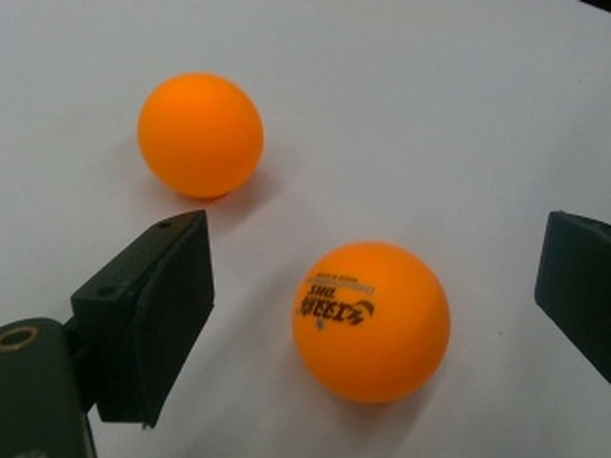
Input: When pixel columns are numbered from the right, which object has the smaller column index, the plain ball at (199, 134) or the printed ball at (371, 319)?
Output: The printed ball
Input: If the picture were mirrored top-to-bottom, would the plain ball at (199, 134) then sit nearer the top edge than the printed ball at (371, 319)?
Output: No
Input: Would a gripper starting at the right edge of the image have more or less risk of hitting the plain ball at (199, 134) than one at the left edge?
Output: Less
